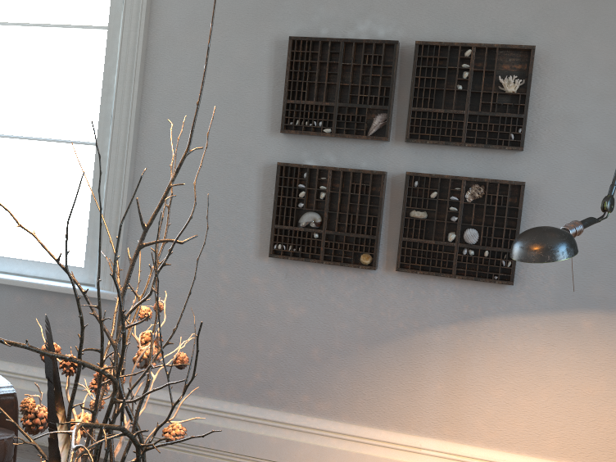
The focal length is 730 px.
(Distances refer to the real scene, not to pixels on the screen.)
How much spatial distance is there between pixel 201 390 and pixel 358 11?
5.96ft

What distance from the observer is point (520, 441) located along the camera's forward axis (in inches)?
118

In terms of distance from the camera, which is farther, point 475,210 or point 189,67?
point 189,67

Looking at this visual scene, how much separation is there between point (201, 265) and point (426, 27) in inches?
56.1

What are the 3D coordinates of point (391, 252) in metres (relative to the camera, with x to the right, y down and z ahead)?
(0.35, 0.09, 3.10)

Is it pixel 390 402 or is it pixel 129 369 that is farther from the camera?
pixel 129 369

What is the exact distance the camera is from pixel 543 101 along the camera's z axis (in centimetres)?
297

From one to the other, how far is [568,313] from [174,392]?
1732mm

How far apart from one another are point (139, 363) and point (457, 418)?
2191 mm

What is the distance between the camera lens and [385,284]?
3.11 m

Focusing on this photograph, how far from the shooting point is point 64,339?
3.43m

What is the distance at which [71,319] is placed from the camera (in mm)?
3420

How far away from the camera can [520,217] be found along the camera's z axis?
9.58ft

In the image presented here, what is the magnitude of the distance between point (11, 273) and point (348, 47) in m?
1.98

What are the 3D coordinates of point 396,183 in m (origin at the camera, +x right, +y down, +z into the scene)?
(0.37, -0.20, 3.09)

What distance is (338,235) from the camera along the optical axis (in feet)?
10.3

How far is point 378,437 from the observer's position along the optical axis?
3.09 meters

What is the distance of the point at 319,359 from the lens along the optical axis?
125 inches

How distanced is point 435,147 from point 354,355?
95 cm

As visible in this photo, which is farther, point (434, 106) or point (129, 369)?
point (129, 369)

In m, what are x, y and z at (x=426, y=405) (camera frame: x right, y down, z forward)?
(0.49, 0.73, 3.07)
